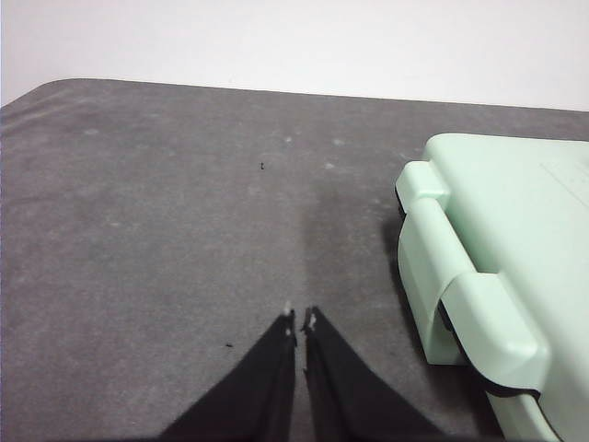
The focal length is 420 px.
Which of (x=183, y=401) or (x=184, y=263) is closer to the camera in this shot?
(x=183, y=401)

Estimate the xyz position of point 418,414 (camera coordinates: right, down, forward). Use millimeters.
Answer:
(20, 33, 72)

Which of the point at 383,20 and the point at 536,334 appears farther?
the point at 383,20

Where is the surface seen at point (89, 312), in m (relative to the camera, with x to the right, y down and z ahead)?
(-0.134, 0.058, 0.266)

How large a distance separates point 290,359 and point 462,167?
0.225 meters

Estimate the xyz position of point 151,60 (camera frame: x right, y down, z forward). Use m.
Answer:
(-0.231, -0.248, 0.647)

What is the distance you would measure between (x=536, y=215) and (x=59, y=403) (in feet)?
0.897

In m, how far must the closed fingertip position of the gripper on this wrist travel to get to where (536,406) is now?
0.116

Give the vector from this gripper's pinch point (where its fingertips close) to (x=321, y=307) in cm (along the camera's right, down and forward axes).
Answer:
(1.3, 2.9, 16.1)

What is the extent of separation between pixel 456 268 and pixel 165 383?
16.7 centimetres

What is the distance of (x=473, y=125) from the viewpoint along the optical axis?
61.3cm

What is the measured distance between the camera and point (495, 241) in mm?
219

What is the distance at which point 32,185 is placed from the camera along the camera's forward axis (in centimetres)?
38.4

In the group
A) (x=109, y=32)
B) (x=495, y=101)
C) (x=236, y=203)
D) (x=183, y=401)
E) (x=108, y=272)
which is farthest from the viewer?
(x=495, y=101)

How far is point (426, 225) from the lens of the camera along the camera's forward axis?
25.2cm

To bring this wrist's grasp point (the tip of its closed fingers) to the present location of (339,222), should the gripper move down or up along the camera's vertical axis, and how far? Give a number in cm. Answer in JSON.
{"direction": "up", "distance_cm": 2.9}

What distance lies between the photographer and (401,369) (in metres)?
0.247

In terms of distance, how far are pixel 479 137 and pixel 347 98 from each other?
0.383 meters

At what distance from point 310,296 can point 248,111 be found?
0.376 m

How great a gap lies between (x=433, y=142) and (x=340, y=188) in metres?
0.125

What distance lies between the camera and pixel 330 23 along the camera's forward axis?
629 mm

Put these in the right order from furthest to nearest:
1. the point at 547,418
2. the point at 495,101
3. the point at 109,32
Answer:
the point at 495,101 → the point at 109,32 → the point at 547,418

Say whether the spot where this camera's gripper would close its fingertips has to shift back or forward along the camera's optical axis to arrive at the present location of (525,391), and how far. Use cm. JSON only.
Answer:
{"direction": "forward", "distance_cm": 5.0}

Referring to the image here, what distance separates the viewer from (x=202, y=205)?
1.241 ft

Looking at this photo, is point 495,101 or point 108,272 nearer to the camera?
point 108,272

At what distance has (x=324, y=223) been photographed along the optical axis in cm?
37.1

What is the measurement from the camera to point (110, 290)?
0.927ft
